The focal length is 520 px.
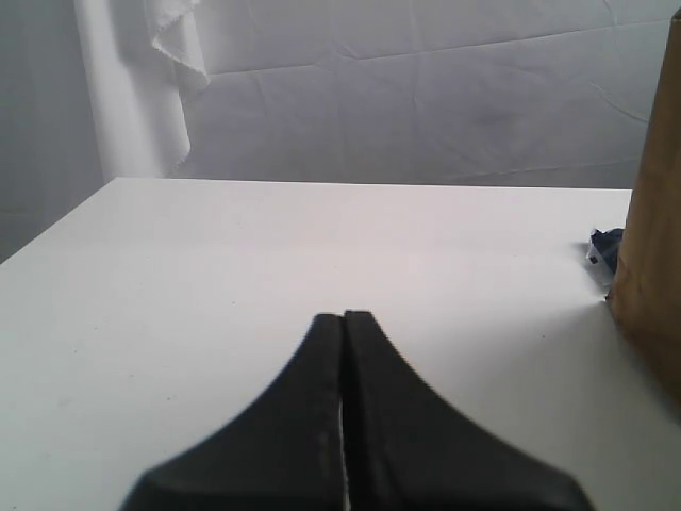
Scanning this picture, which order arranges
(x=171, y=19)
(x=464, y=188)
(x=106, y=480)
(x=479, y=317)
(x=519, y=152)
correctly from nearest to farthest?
1. (x=106, y=480)
2. (x=479, y=317)
3. (x=464, y=188)
4. (x=171, y=19)
5. (x=519, y=152)

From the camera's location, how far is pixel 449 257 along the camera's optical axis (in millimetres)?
513

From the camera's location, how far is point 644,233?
1.184 feet

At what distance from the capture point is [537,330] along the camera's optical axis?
16.28 inches

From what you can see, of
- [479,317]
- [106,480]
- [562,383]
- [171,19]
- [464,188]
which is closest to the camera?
[106,480]

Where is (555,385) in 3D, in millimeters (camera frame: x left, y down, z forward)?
(-150, 106, 365)

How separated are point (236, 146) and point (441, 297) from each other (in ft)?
1.98

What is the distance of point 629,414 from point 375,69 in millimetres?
683

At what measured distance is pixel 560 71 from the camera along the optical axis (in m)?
0.89

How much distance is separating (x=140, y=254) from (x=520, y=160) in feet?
2.27

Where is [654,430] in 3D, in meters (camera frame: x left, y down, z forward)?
(-0.197, 0.124, 0.329)

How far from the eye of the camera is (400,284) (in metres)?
0.47

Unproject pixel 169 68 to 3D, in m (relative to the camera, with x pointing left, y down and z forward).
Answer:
(0.279, -0.269, 0.870)

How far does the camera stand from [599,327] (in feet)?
1.36

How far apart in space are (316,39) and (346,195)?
1.163 ft

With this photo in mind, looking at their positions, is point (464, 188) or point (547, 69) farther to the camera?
point (547, 69)

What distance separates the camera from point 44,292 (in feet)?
1.60

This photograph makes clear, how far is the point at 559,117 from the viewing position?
921 millimetres

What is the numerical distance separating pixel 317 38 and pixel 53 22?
0.41 metres

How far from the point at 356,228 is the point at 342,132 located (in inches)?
15.86

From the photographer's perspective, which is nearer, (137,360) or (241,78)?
(137,360)

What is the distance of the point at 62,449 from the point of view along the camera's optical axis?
1.099 ft

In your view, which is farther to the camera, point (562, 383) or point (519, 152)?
point (519, 152)
